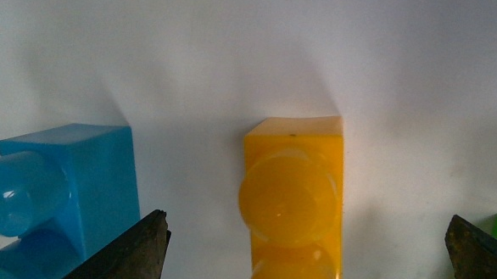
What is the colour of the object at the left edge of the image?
Blue
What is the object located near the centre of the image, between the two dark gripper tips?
It is a toy building brick with rounded studs.
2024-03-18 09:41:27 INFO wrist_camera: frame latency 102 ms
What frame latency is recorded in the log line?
102 ms
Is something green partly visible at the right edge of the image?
Yes, something green is partly visible at the right edge.
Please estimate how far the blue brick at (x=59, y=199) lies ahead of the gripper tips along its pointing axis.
2.2 cm
